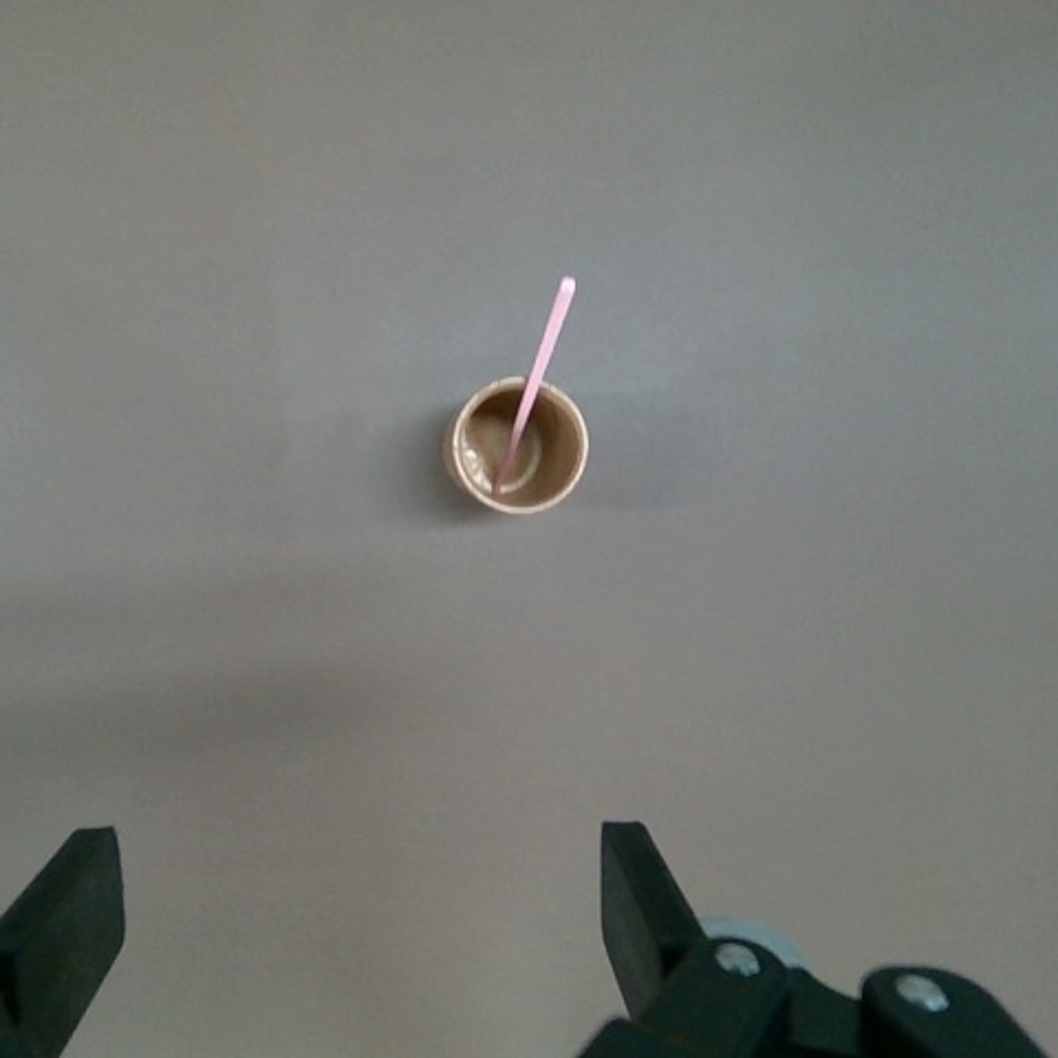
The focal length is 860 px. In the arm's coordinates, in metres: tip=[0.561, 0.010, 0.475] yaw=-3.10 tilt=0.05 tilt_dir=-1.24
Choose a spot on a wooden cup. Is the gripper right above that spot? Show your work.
Wooden cup: at (560, 468)
Spot straight below the gripper: (407, 571)
Gap right in the picture ≈ 0.106 m
Gap up in the picture ≈ 0.074 m
Picture right, in the arm's axes = (cos(yaw), sin(yaw)) = (cos(-3.10), sin(-3.10)) = (-0.999, -0.042)
Picture up, in the arm's axes = (-sin(yaw), cos(yaw)) = (0.042, -0.999)
Move = gap right × picture right + gap up × picture up = 0.106 × (-0.999, -0.042) + 0.074 × (0.042, -0.999) = (-0.103, -0.078) m
Goal = tip + move = (0.561, 0.010) + (-0.103, -0.078) = (0.458, -0.068) m
Distance to move = √((-0.103)² + (-0.078)²) = 0.129 m
Lined up (within 0.02 m)? 0.129 ≥ 0.02, so no
